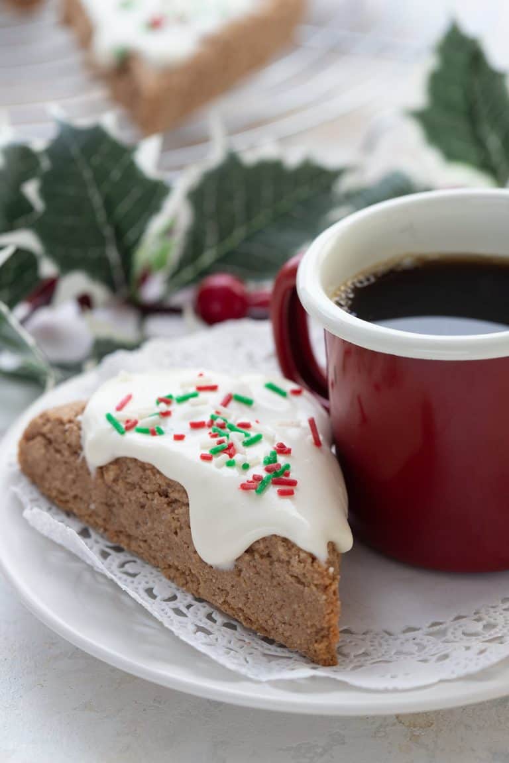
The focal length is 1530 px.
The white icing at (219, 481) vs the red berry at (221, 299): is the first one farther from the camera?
no
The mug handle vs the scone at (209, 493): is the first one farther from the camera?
yes
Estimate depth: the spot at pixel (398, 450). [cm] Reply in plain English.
Somewhere near 41.4 cm.
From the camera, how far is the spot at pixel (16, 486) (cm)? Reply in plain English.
46.5 cm or so.
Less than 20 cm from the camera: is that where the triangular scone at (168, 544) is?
no
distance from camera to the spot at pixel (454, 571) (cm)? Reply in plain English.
The camera is 42.3 cm from the spot at pixel (454, 571).
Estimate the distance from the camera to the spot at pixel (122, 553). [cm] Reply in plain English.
Looks like 44.1 cm.
